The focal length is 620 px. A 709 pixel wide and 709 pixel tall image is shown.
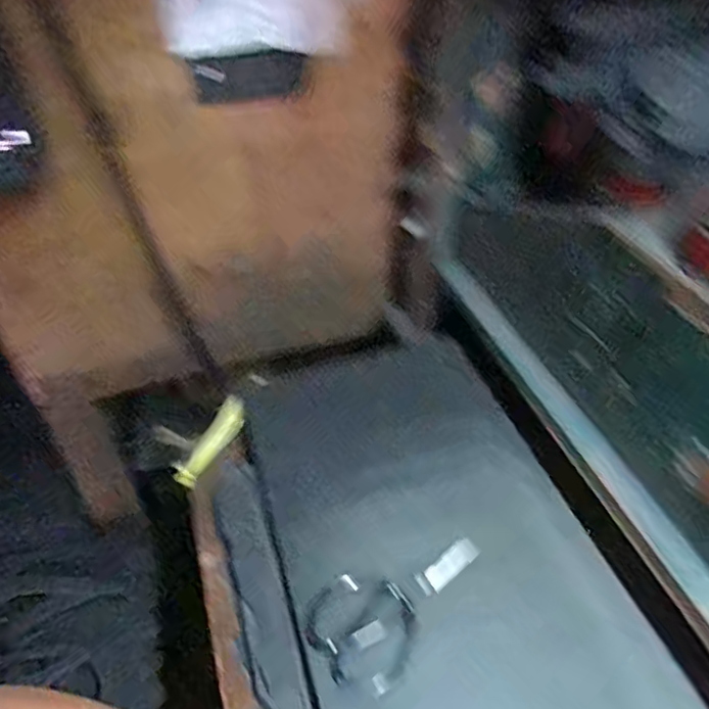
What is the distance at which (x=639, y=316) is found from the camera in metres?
0.625

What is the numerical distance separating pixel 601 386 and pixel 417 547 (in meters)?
0.260

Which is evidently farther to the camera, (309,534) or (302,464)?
(302,464)

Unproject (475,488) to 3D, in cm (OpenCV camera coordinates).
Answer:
(13.6, 15.1, 69.3)

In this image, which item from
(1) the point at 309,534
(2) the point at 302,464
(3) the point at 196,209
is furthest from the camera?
(3) the point at 196,209

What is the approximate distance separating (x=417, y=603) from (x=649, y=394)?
0.304 meters

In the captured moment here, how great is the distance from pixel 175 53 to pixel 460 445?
0.613m

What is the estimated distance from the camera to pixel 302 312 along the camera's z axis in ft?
4.128

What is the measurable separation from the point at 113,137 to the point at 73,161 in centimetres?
6.8

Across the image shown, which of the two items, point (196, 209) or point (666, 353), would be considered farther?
point (196, 209)

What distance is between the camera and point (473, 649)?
56.6 cm

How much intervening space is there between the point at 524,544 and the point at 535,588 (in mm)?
48

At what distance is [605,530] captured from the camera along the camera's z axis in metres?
0.634

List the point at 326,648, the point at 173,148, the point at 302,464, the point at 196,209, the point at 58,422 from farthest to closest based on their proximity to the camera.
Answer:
the point at 58,422 > the point at 196,209 > the point at 173,148 > the point at 302,464 > the point at 326,648

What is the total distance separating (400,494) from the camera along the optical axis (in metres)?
0.700

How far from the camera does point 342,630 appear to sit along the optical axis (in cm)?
58.6

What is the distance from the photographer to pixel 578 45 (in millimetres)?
622

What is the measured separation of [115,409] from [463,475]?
30.35 inches

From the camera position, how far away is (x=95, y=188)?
932mm

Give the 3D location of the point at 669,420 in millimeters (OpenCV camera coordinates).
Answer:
(292, 61, 571)

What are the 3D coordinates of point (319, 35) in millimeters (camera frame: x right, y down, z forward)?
(-49, -446, 860)

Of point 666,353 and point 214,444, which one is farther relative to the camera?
point 214,444

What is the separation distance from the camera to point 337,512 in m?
0.685
